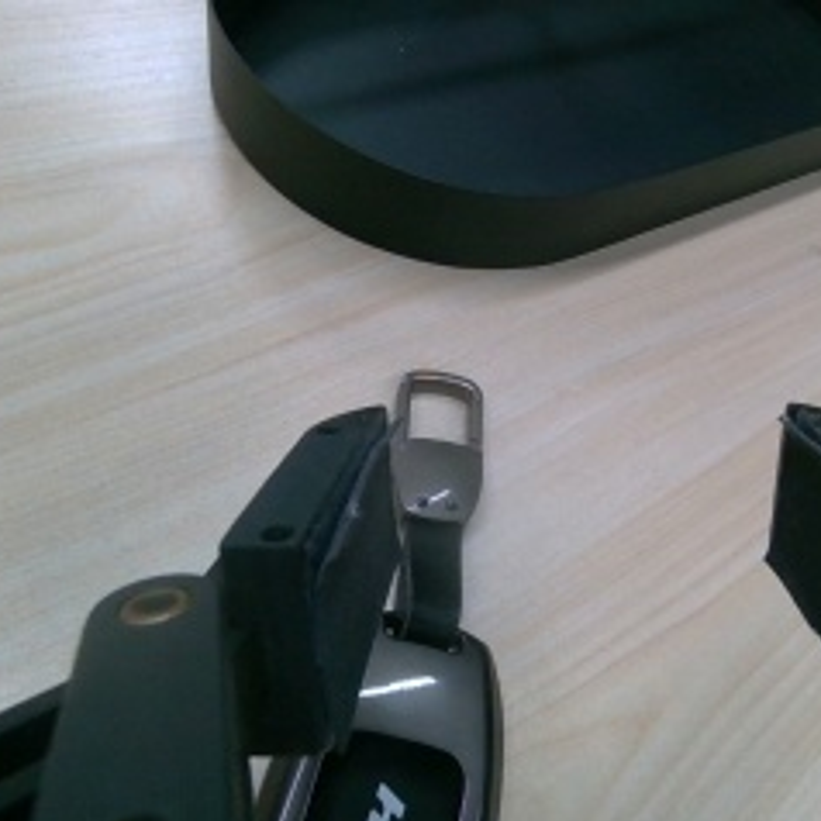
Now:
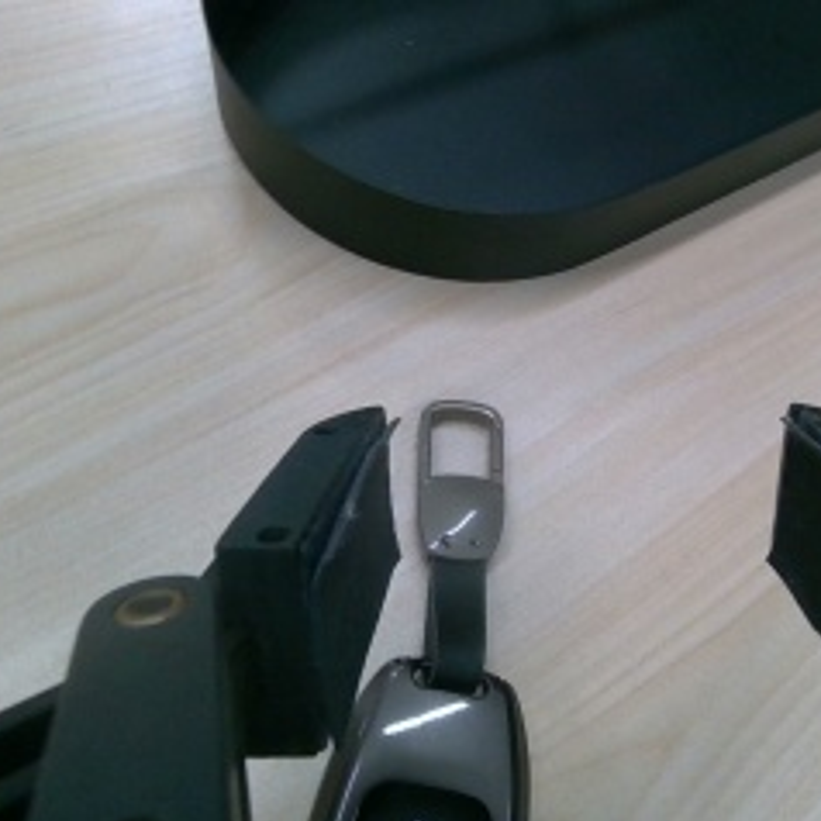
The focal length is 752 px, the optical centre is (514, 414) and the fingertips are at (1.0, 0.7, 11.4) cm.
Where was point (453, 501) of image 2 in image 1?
[430, 464]
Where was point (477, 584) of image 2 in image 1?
[453, 546]
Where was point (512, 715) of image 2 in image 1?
[487, 672]
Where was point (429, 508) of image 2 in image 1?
[406, 471]
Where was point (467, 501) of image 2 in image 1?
[444, 465]
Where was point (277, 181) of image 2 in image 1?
[267, 157]
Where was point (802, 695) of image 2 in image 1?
[776, 680]
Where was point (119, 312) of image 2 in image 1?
[93, 264]
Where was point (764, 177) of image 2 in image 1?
[734, 200]
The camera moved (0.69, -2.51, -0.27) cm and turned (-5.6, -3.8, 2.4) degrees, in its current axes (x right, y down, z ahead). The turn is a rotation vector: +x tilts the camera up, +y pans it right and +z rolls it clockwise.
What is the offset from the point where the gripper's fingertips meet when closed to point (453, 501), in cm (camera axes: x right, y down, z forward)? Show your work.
Same point in image 1: (430, 464)
Lens distortion: small
Corrected for the turn = (430, 464) rotated by (5.6, 3.8, -2.4) degrees = (481, 393)
Shift in y = 393 − 501 = -108 px
Pixels from centre = 393 − 414 = -21 px
Depth = (focal length × move down − pixels from centre × move ahead) ÷ shift = (752 × (-2.51) − (-21) × (-0.27)) ÷ (-108) = (-1887.52 − 5.67) ÷ (-108) = -1893.19 ÷ (-108) = 17.5 cm
Right of the camera = (x − centre x) × depth ÷ focal length = (453 − 514) × 17.5 ÷ 752 = -1.4 cm
Down from the camera = (y − centre y) × depth ÷ focal length = (501 − 414) × 17.5 ÷ 752 = 2.0 cm
From the fingertips = (right, down, depth) − fingertips = (-1.4, 2.0, 17.5) − (1.0, 0.7, 11.4) = (-2.4, 1.3, 6.1) cm
Is that point where the fingertips would close? no
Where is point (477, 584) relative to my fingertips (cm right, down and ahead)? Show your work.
Same point in image 1: (453, 546)
Lens distortion: small
Corrected for the turn = (453, 546) rotated by (5.6, 3.8, -2.4) degrees = (507, 472)
Shift in y = 472 − 584 = -112 px
Pixels from centre = 472 − 414 = 58 px
Depth = (focal length × move down − pixels from centre × move ahead) ÷ shift = (752 × (-2.51) − 58 × (-0.27)) ÷ (-112) = (-1887.52 − (-15.66)) ÷ (-112) = -1871.86 ÷ (-112) = 16.7 cm
Right of the camera = (x − centre x) × depth ÷ focal length = (477 − 514) × 16.7 ÷ 752 = -0.8 cm
Down from the camera = (y − centre y) × depth ÷ focal length = (584 − 414) × 16.7 ÷ 752 = 3.8 cm
From the fingertips = (right, down, depth) − fingertips = (-0.8, 3.8, 16.7) − (1.0, 0.7, 11.4) = (-1.8, 3.1, 5.3) cm
Is that point where the fingertips would close? no
